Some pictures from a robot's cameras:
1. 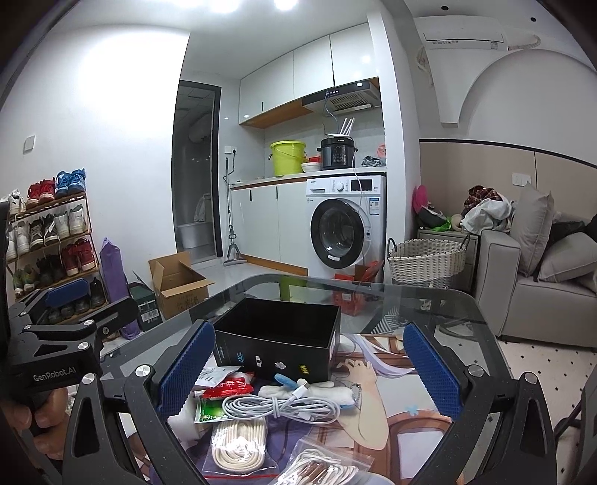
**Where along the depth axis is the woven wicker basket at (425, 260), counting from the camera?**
approx. 41.0 in

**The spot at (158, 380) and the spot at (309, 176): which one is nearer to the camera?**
the spot at (158, 380)

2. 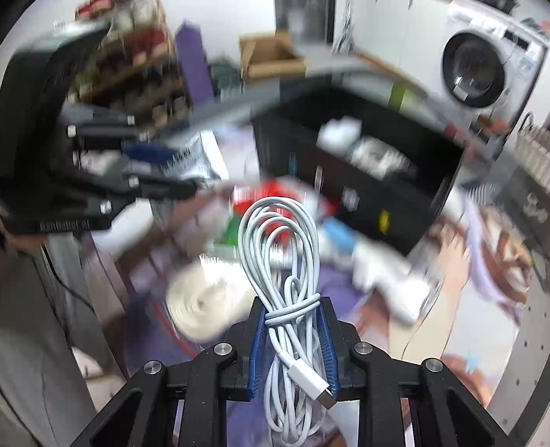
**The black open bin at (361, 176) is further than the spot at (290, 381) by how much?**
approx. 3.3 in

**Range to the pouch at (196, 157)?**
approx. 7.1 in

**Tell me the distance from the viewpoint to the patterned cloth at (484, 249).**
approx. 7.1 in

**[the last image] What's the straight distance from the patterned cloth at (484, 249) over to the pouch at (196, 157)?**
approx. 11.9 in

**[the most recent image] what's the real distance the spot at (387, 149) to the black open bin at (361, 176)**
approx. 4.4 in

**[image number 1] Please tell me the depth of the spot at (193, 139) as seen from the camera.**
approx. 79.6 in

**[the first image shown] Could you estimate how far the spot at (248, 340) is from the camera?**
approx. 10.9 in

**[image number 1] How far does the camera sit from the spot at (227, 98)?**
approx. 83.4 in

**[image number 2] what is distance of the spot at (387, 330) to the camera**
approx. 6.1 in

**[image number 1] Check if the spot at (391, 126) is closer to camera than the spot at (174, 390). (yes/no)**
no

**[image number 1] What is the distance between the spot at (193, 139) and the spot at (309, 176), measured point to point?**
approx. 57.5 in

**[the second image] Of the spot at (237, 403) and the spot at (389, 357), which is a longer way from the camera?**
the spot at (237, 403)

